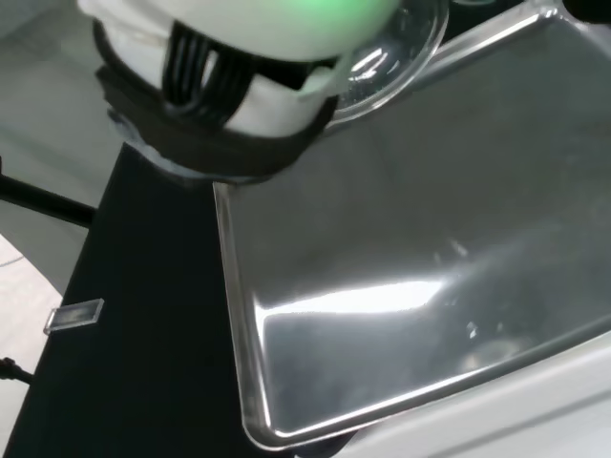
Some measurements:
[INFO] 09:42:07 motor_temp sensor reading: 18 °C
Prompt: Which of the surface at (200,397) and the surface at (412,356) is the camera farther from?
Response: the surface at (200,397)

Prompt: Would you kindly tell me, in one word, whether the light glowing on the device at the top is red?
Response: Green

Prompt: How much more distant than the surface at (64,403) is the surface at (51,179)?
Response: around 48.0 in

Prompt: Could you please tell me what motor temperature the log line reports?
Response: 18 °C

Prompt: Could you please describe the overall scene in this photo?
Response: A shiny metal tray lies on a black surface, with a clear, round, transparent item near its upper edge. Part of a white and black device with a green glow reaches in from the top. A small clear rectangular piece sits near the left edge of the black surface.

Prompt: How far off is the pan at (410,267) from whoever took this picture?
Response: around 8.6 in

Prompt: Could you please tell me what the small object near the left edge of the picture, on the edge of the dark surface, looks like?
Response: A small clear rectangular piece

